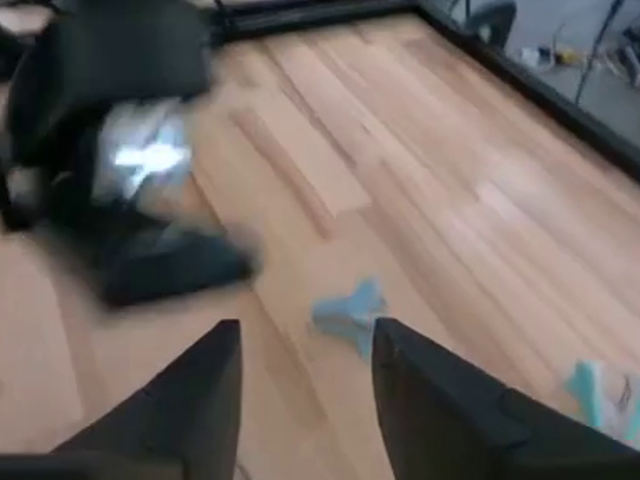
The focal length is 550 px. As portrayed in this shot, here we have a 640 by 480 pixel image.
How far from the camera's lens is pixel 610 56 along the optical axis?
269.9cm

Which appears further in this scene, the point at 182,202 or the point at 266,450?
the point at 182,202

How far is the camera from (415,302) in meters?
0.42

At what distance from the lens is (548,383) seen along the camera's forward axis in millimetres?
385

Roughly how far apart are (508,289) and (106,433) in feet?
1.37

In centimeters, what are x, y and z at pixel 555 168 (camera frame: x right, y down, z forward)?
(22.6, -6.9, 55.7)

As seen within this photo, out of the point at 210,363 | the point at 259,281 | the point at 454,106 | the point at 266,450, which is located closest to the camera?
the point at 210,363

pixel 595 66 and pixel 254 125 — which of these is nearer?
pixel 254 125

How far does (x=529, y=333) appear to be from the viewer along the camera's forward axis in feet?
1.36

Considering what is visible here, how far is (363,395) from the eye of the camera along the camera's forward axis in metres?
0.36

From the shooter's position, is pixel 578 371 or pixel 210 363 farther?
pixel 578 371

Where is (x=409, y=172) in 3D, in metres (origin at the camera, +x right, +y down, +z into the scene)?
(0.082, -0.064, 0.527)

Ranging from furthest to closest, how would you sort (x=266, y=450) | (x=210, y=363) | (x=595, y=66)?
(x=595, y=66), (x=266, y=450), (x=210, y=363)

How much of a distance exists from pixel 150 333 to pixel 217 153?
0.21 m

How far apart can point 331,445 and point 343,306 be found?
0.09m

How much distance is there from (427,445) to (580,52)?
3003mm

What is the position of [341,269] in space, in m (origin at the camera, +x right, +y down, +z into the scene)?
(0.016, 0.023, 0.433)

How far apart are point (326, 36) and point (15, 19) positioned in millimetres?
391

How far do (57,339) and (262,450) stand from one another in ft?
0.52

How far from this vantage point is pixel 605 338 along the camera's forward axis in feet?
1.38

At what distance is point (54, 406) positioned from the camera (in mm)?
322

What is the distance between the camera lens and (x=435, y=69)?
2.195 ft

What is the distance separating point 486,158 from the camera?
556 mm
